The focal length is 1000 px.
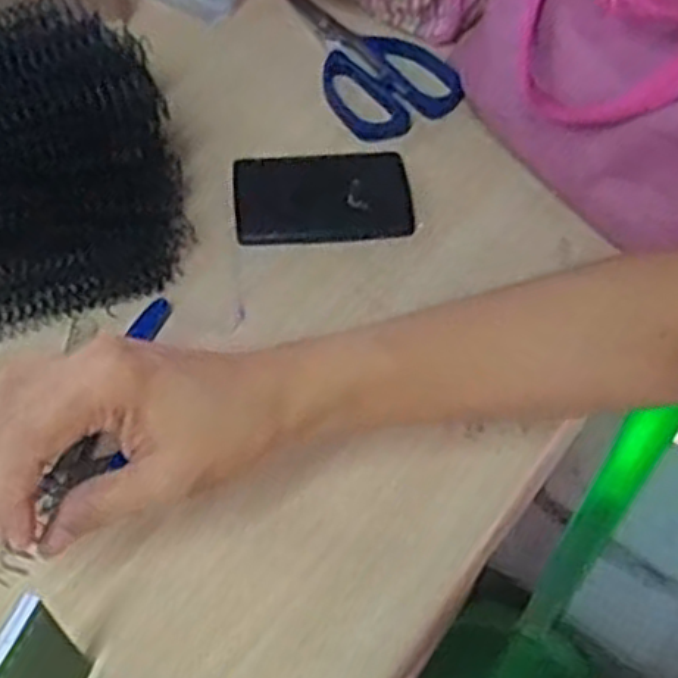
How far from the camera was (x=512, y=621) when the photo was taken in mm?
1355

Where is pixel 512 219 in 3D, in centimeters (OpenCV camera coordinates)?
(10.4, -7.2, 60.1)

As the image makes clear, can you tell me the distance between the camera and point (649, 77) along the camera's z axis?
0.518 meters

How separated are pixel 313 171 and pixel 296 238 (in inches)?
2.05

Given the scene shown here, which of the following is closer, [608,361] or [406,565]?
[608,361]

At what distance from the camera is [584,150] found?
553 mm

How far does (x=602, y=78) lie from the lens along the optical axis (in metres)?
0.538

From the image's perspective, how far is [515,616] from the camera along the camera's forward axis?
1.356 metres

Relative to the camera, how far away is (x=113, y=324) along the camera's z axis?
549 millimetres

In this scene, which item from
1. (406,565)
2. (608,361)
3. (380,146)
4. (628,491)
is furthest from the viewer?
(628,491)

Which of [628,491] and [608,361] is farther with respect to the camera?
[628,491]

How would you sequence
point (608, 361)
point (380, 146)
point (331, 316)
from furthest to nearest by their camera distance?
1. point (380, 146)
2. point (331, 316)
3. point (608, 361)

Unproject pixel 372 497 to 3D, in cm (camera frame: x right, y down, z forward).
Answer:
(1.6, 7.8, 49.1)

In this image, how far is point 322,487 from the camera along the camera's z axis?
0.488 metres

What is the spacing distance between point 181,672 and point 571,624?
0.918 meters

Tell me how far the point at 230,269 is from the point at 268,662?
219mm

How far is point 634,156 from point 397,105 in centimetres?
16.8

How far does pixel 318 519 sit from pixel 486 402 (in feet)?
0.338

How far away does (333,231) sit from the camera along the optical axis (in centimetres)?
58.7

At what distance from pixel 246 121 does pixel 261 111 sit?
0.014 m

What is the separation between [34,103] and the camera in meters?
0.510

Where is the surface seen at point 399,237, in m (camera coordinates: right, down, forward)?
(0.035, -0.060, 0.586)
